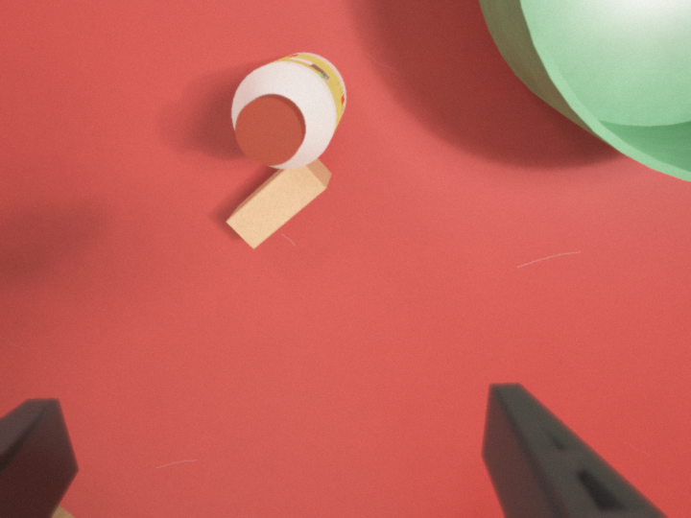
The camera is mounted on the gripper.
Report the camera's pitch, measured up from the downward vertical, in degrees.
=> 26
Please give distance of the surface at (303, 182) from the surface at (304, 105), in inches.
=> 3.2
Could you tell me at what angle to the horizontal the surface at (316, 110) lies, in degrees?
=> 59
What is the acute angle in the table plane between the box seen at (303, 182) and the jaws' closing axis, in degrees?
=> 41
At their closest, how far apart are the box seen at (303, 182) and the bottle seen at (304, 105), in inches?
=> 0.2
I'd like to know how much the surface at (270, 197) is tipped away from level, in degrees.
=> 0
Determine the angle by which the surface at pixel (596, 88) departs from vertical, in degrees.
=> 90
